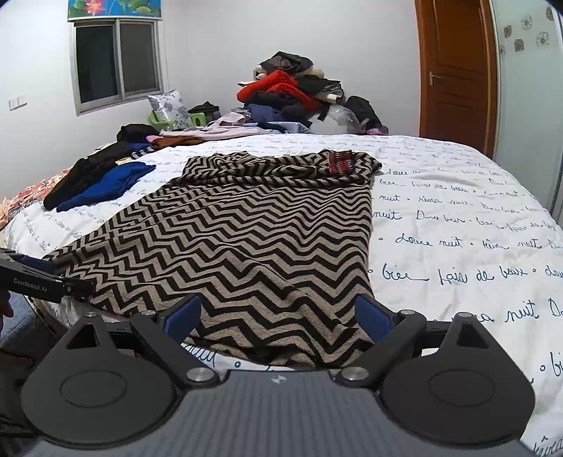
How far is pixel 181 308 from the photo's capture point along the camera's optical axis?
10.5 cm

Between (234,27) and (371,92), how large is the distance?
1716 mm

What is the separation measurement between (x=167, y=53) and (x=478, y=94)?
11.180 ft

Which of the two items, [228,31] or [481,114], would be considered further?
[228,31]

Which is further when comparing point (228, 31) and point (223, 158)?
point (228, 31)

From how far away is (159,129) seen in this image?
236.1cm

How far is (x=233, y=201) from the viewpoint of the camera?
16.30 inches

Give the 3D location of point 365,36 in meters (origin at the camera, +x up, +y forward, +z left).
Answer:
(1.957, 1.941, -0.849)

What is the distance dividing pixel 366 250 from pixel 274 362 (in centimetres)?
16.4

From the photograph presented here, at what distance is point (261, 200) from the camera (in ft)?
1.35

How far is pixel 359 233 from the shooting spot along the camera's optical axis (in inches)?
11.86

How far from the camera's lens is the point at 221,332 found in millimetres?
192

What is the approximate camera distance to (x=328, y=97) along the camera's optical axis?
2.06 m

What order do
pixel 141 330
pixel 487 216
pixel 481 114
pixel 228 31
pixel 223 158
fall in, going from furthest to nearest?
pixel 228 31 > pixel 481 114 > pixel 223 158 > pixel 487 216 > pixel 141 330

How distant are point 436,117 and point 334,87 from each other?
1.05 metres

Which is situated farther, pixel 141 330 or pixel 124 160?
pixel 124 160

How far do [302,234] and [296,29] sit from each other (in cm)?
280.2

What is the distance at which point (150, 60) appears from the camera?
2.23m

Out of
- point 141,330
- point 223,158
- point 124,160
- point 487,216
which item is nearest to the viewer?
point 141,330

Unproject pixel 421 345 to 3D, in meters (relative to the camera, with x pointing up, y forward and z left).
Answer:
(-0.041, 0.080, -0.052)

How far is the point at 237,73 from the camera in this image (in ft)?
8.50

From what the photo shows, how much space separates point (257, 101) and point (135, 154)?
131.5cm

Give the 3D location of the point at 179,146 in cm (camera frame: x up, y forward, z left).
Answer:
(35.3, 95.5, 39.3)
